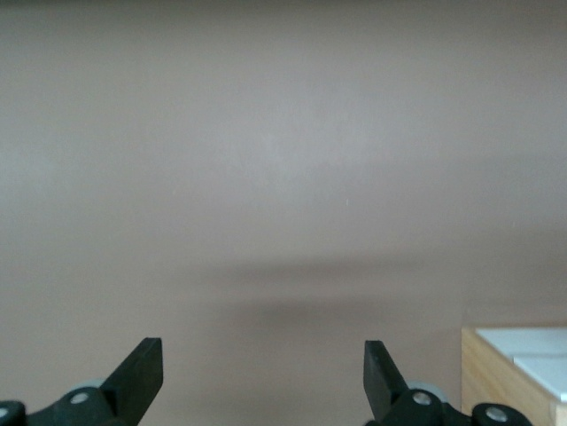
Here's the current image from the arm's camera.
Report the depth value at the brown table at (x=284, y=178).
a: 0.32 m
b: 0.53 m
b

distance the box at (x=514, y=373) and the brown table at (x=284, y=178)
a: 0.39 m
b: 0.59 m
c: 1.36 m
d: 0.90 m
a

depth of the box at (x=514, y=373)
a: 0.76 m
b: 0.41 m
b

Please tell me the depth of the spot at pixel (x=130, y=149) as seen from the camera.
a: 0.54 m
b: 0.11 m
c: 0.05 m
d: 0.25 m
a

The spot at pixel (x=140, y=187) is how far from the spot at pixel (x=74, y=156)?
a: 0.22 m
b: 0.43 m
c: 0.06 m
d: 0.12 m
d

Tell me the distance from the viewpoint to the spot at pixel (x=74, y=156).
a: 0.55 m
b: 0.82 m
a

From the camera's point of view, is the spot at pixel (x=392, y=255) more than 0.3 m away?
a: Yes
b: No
a

